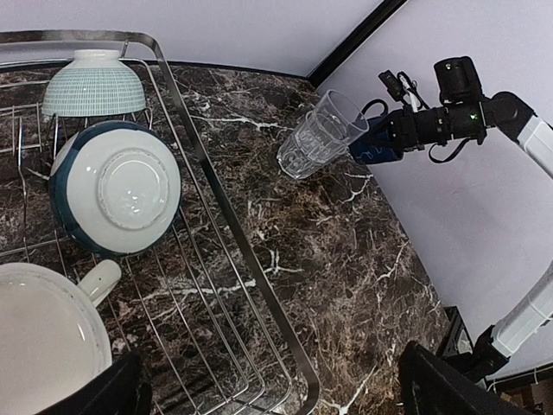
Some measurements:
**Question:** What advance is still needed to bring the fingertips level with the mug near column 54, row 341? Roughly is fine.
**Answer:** Around 0.02 m forward.

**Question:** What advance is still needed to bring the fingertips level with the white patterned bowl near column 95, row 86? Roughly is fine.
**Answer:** Around 0.17 m forward.

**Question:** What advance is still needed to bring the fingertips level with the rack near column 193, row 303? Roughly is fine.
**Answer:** Around 0.16 m forward.

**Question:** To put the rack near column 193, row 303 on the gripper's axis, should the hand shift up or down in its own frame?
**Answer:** In the gripper's own frame, pointing straight at the rack near column 193, row 303 requires the gripper to move down.

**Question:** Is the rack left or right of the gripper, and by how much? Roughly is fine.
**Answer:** 0.08 m left, more or less.

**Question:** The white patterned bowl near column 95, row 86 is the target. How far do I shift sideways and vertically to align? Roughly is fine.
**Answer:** 0.15 m left and 0.10 m up should do it.

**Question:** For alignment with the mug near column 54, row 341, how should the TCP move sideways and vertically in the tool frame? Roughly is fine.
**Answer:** Move the gripper 0.12 m left and 0.03 m down.

